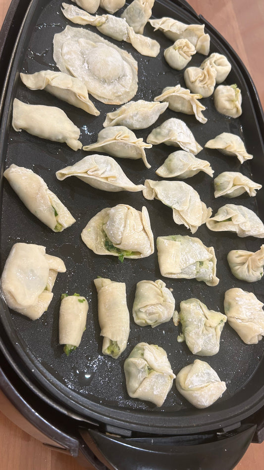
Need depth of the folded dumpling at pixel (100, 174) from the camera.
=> about 448 millimeters
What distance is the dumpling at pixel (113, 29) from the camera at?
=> about 547 millimeters
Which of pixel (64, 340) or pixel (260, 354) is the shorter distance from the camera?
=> pixel (64, 340)
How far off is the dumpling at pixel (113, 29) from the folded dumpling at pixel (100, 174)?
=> about 215 millimeters
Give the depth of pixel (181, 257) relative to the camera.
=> about 475 millimeters
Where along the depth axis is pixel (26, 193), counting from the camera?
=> about 415 millimeters
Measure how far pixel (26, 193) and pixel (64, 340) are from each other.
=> about 137 millimeters
